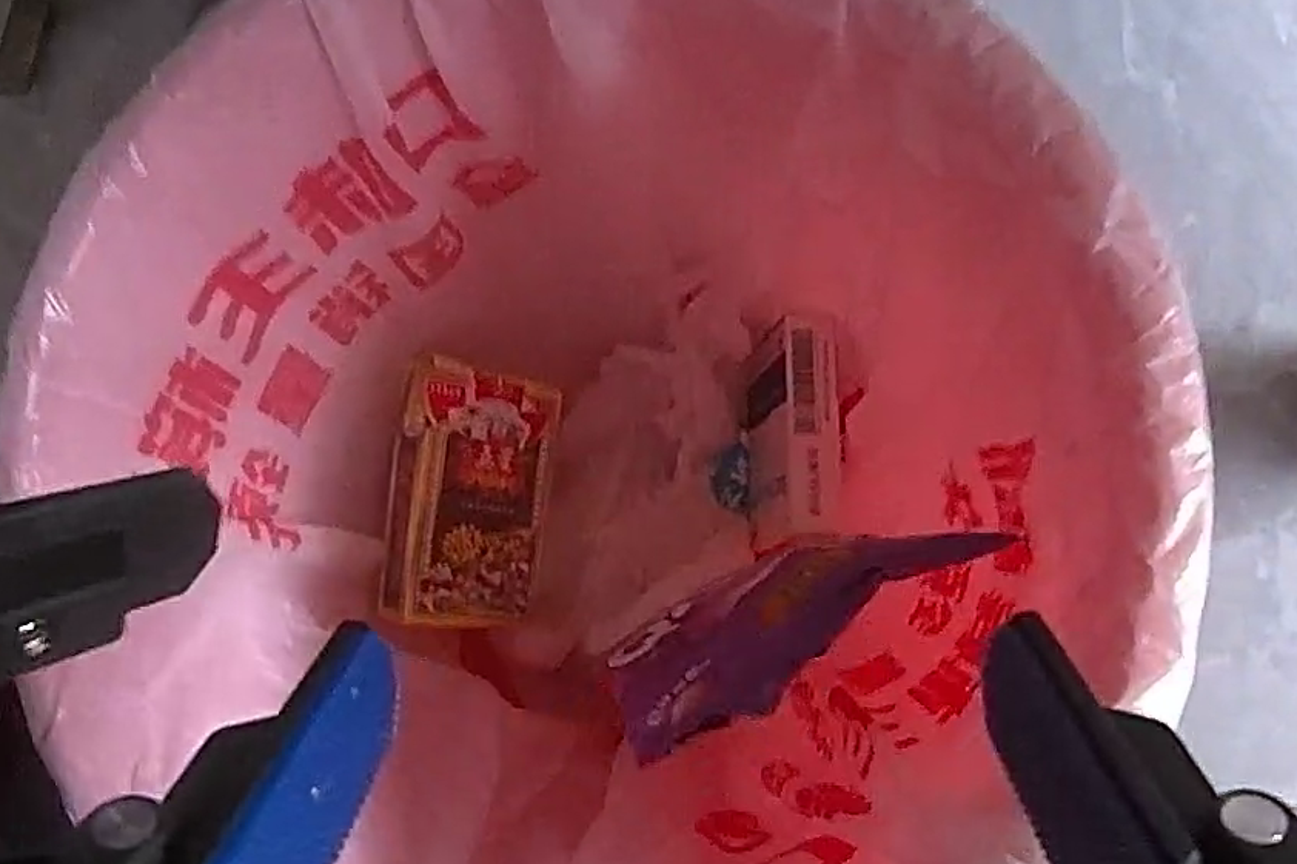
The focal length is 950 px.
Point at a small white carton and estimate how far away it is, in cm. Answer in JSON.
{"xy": [800, 418], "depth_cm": 35.0}
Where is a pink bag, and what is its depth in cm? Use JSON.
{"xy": [207, 264], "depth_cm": 22.5}
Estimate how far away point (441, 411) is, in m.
0.309
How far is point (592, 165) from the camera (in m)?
0.272
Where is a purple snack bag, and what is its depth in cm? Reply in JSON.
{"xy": [761, 633], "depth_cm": 21.8}
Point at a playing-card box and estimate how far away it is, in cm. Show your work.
Pixel: (469, 510)
Endpoints: (452, 630), (486, 371)
Size in pixels = sqrt((486 - 452)**2 + (630 - 371)**2) = 261 px
Real size ~ 9.1 cm
Distance from the camera = focal length * real size / size in pixels = 950 * 9.1 / 261 = 33.1 cm
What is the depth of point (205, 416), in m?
0.239
